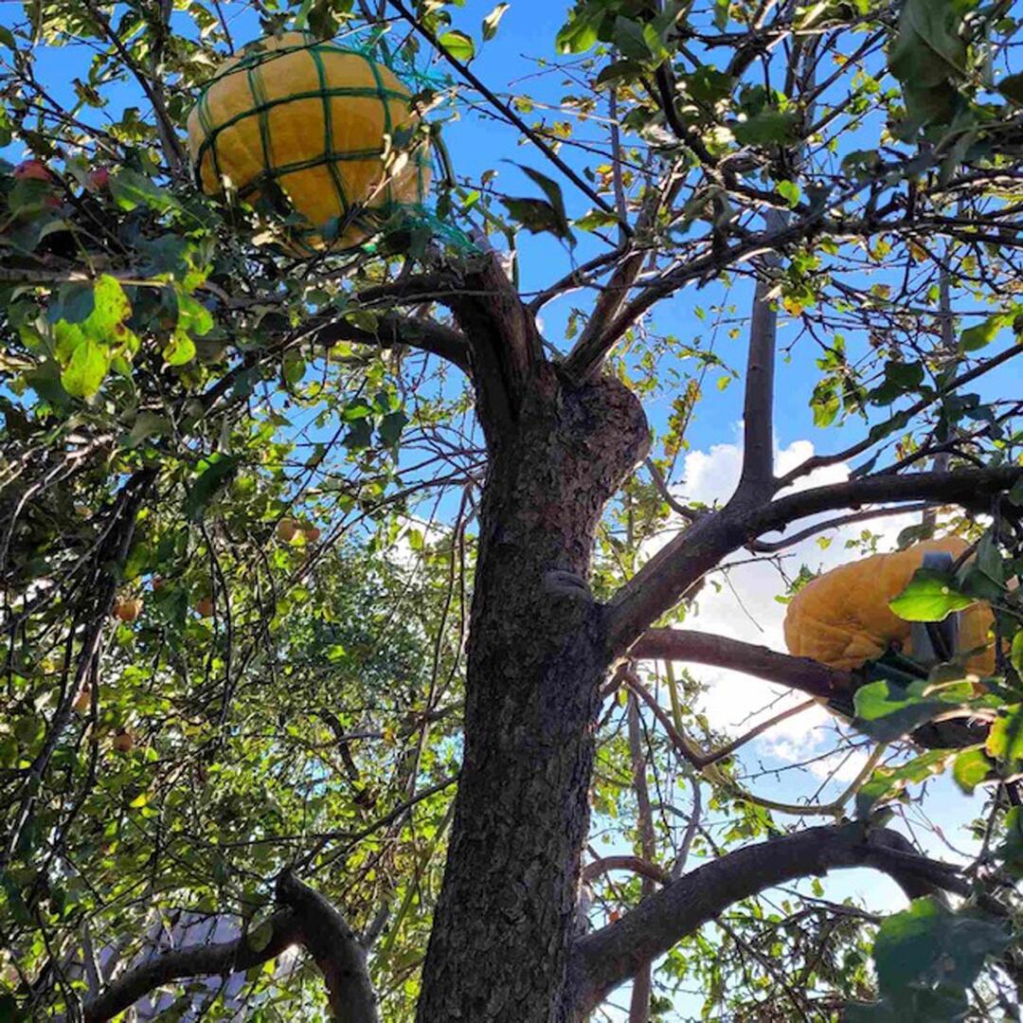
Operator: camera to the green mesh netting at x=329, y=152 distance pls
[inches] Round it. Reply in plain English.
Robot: The green mesh netting at x=329, y=152 sits 61 inches from the camera.
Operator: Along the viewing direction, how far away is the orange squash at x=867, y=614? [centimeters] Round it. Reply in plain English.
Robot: The range from the camera to the orange squash at x=867, y=614 is 208 centimeters.
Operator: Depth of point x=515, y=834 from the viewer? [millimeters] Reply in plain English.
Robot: The estimated depth of point x=515, y=834 from the camera is 1660 millimeters.
